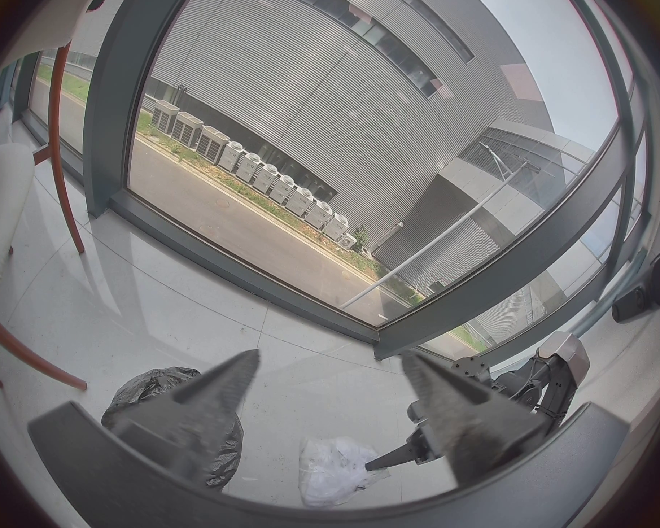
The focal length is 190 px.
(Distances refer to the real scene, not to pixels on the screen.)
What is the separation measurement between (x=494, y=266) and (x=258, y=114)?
1063 mm

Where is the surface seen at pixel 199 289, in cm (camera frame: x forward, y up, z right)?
(57.8, -9.5, -46.2)

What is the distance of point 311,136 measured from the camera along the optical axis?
1.649 ft

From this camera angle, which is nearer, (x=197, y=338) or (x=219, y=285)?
(x=197, y=338)

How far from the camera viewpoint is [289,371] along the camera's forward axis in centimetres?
63.2

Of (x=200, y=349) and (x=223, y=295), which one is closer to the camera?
(x=200, y=349)

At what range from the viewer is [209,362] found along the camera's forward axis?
47.5 centimetres

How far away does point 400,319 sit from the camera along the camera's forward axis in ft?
3.148

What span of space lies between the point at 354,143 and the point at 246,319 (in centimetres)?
70.6

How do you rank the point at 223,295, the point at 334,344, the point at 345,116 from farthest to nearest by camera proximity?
the point at 334,344, the point at 223,295, the point at 345,116

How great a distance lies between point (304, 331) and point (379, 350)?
0.462m

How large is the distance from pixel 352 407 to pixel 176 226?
1030mm

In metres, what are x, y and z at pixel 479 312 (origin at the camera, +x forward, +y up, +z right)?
(0.679, -0.213, 0.652)

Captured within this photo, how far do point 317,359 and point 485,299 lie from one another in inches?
29.72

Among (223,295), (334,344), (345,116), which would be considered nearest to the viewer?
(345,116)

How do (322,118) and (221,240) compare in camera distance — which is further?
(221,240)

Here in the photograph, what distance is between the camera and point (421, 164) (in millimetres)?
547

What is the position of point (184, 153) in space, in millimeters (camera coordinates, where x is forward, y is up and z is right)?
(494, 391, -513)

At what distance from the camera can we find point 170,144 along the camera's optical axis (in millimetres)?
452

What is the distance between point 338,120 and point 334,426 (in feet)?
3.507

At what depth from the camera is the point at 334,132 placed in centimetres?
49.9

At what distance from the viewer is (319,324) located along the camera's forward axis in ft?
2.835

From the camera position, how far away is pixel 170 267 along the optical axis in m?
0.538
